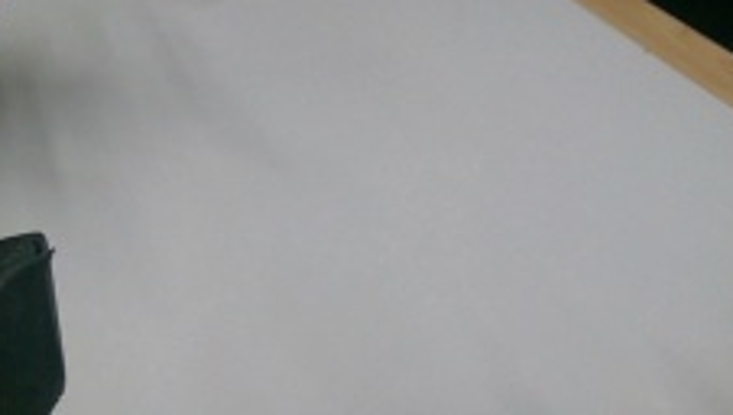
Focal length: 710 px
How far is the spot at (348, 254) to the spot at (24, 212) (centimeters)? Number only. 14.8
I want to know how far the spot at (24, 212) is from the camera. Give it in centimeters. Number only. 31.2
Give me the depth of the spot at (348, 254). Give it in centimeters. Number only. 31.5
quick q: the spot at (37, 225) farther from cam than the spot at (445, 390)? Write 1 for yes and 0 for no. 1
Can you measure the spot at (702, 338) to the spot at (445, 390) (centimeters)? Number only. 11.7
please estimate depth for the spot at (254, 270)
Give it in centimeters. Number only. 30.2
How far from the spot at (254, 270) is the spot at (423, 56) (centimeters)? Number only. 21.9
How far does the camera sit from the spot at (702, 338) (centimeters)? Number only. 29.9
